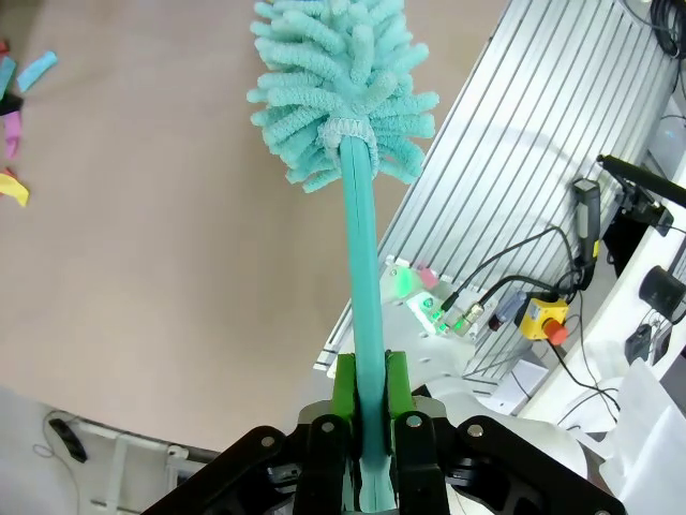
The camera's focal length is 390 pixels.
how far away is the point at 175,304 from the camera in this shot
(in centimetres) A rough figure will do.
Somewhere near 39 centimetres.
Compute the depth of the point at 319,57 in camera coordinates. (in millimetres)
About 133 millimetres from the camera.
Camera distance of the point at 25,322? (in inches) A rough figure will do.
I'd say 14 inches.
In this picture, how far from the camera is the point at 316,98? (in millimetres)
About 134 millimetres.
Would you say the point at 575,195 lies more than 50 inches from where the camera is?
No
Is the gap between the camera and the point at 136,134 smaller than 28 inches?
Yes
